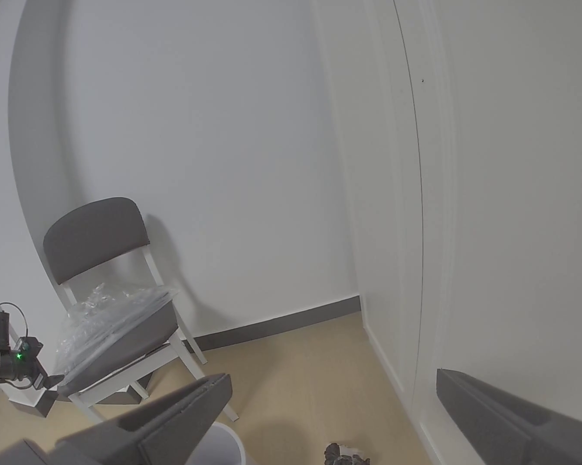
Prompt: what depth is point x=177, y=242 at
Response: around 87.0 centimetres

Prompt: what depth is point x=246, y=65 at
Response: around 70.8 centimetres

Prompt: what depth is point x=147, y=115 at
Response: around 73.3 centimetres

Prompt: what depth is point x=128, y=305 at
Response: around 54.1 centimetres

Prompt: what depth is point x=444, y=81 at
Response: around 16.2 centimetres

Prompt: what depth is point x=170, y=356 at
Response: around 51.2 centimetres

